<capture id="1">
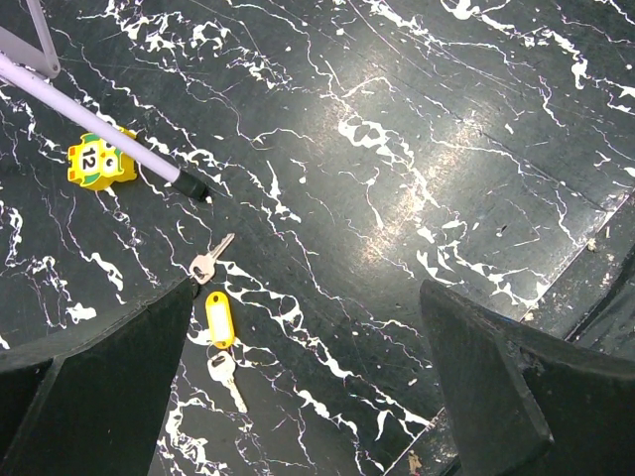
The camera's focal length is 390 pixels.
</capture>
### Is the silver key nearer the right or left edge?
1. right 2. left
2.

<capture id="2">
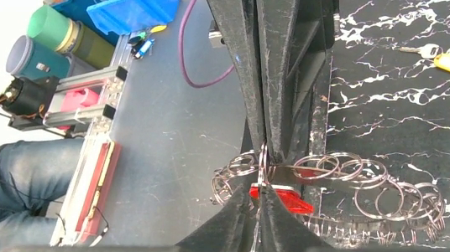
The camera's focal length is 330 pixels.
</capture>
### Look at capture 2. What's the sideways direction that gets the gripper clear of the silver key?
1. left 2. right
1.

